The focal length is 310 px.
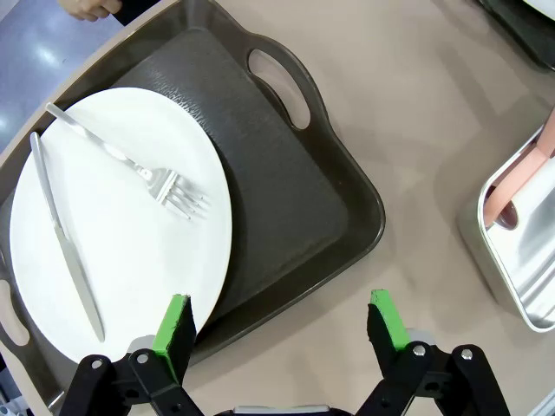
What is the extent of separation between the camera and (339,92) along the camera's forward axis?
0.251 metres

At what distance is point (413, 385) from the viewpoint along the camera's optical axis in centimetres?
7.6

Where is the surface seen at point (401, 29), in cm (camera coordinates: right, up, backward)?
(11.9, 17.6, -25.1)

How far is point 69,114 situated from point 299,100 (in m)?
0.228

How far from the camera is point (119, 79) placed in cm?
28.0

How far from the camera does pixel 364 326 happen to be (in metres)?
0.229

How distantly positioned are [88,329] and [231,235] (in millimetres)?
173

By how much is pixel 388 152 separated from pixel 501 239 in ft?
0.407

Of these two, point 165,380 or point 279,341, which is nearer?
point 165,380

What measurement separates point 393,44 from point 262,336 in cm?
28.1

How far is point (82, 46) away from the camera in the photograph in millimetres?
1336

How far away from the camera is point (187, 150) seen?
24.1 centimetres

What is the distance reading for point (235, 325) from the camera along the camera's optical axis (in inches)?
8.88

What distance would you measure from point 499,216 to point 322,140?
15.0 cm

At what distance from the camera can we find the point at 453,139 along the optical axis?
0.235 meters

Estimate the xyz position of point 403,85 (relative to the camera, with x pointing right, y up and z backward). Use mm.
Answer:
(111, 111, -245)

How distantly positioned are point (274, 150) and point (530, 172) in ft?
0.654

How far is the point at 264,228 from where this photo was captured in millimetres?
246

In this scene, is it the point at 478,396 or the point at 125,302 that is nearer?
the point at 478,396

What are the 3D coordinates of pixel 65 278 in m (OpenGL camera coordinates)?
(-0.207, -0.065, -0.257)

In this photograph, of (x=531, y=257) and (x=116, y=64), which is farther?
(x=116, y=64)
